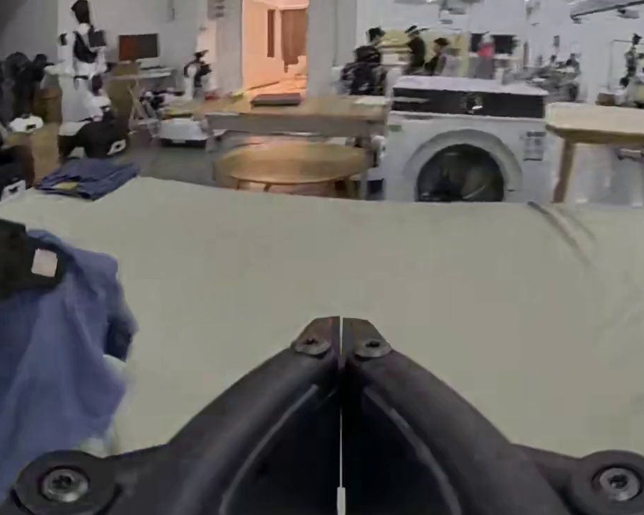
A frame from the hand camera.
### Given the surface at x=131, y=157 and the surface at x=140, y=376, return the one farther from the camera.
The surface at x=131, y=157, by depth.

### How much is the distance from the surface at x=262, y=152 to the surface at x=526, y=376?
Estimated: 1.83 m.

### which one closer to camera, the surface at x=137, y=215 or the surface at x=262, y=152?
I'd say the surface at x=137, y=215.

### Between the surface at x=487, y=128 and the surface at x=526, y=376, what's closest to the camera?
The surface at x=526, y=376 is nearer the lens.

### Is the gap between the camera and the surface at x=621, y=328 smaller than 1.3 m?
yes

